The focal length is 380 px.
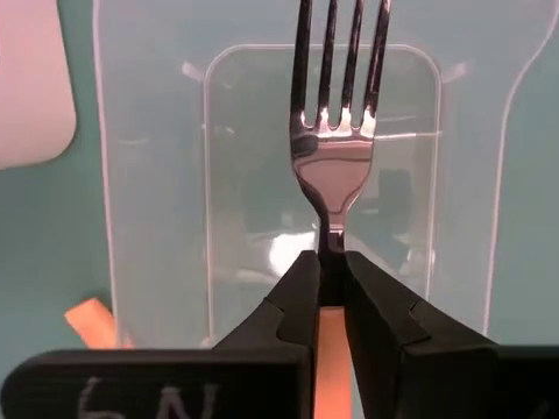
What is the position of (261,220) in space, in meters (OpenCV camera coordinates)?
(-0.009, 0.006, 0.208)

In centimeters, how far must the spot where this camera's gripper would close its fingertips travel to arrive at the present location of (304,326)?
4.5

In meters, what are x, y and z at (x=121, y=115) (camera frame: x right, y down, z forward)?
(-0.085, -0.051, 0.208)

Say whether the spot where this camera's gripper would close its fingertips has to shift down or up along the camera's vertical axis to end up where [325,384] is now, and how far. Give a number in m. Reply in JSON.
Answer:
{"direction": "down", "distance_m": 0.026}

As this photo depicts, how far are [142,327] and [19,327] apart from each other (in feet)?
0.249

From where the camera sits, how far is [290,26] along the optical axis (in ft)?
0.623

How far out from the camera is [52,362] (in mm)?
35

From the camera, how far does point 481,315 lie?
0.202 m

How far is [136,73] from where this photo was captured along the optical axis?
0.204 metres

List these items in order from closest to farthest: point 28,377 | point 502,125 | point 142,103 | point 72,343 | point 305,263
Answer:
point 28,377
point 305,263
point 502,125
point 142,103
point 72,343

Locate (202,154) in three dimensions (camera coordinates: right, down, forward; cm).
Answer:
(-4.1, -3.0, 20.6)

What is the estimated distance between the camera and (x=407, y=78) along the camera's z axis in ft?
0.611

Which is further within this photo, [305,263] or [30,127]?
[30,127]

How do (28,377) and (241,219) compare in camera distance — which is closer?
(28,377)

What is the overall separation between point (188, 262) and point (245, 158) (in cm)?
6.7

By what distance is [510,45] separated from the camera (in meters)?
0.177

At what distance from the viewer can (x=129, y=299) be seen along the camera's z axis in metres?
0.226

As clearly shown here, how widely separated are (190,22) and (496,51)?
15.5 centimetres

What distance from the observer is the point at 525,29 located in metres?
0.175

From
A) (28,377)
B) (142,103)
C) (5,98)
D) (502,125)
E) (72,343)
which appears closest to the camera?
(28,377)

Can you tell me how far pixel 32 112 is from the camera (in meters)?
0.175

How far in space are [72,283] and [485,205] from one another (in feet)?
0.770

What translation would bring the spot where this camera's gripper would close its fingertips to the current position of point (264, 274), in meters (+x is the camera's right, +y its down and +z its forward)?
(-0.025, 0.018, 0.104)

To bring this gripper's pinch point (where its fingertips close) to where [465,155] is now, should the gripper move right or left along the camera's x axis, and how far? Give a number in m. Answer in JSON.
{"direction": "right", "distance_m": 0.078}

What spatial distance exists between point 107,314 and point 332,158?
0.585 feet

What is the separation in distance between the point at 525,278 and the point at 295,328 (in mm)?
185

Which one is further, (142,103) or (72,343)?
(72,343)
